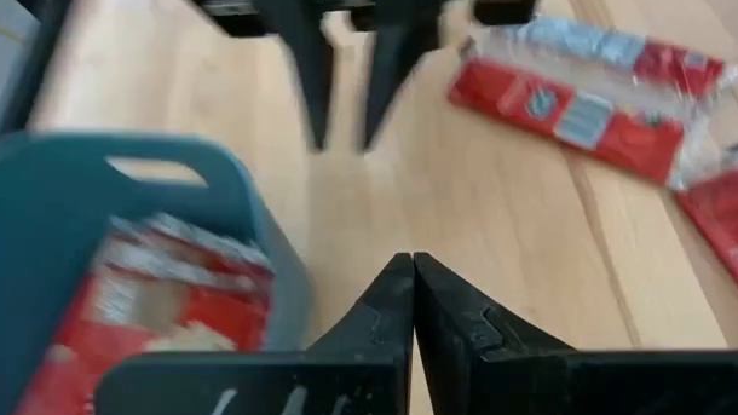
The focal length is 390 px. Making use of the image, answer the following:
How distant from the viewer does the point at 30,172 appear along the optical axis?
21.9 centimetres

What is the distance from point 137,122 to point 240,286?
0.752 feet

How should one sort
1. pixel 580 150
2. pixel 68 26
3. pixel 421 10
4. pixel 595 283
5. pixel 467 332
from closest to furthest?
pixel 467 332 < pixel 421 10 < pixel 595 283 < pixel 580 150 < pixel 68 26

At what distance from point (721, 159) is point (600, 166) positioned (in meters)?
0.069

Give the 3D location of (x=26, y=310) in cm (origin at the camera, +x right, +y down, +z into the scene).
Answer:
(-20.4, 6.1, 23.4)

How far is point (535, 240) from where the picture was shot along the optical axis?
0.252 m

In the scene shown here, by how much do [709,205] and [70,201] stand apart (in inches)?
15.35

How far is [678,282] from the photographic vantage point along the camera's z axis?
22.4cm

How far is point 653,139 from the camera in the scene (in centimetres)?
25.0

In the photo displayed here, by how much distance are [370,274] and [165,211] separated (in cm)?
14.3

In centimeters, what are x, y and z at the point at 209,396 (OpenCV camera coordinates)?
(-1.5, 1.7, 3.6)

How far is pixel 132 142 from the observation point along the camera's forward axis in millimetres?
206

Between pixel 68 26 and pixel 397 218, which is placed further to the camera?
pixel 68 26

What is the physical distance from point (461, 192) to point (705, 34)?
0.225 metres

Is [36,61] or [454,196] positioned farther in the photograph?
[36,61]

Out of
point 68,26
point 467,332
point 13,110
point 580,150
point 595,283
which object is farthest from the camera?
point 68,26

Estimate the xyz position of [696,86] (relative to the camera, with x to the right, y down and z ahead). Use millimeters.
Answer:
(222, -82, 258)

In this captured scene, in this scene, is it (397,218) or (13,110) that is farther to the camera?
(13,110)

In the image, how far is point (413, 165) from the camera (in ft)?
0.963

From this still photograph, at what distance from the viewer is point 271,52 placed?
37.7 centimetres

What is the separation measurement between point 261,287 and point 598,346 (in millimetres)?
202

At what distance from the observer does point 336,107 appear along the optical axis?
33.2 centimetres

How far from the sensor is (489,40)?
31.1 centimetres
